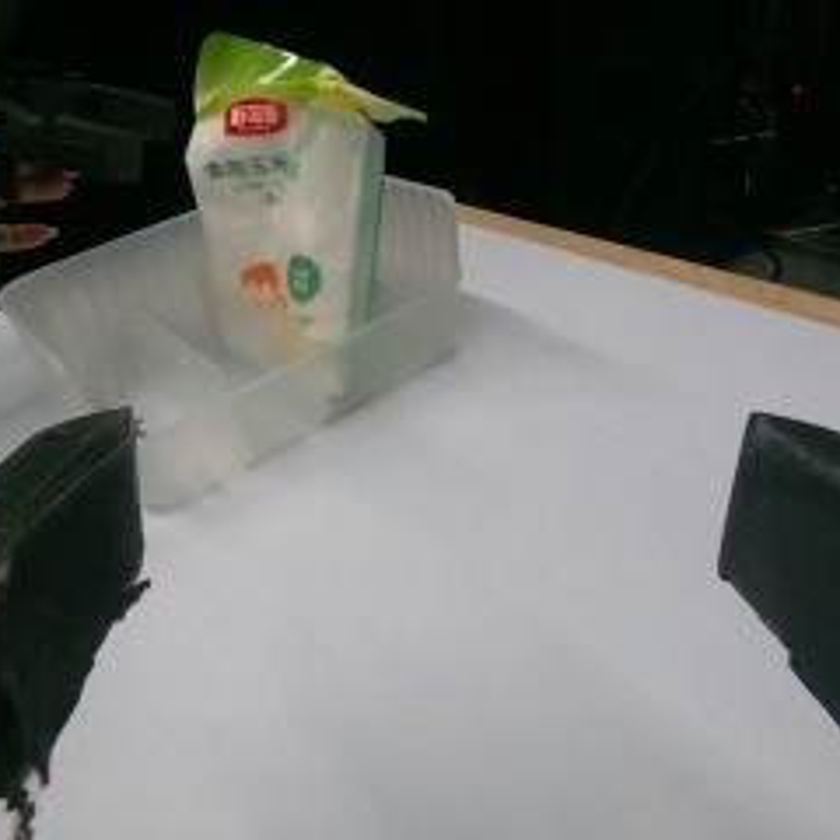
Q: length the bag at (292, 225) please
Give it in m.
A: I'd guess 0.17 m.
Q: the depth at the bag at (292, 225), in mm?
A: About 399 mm from the camera.
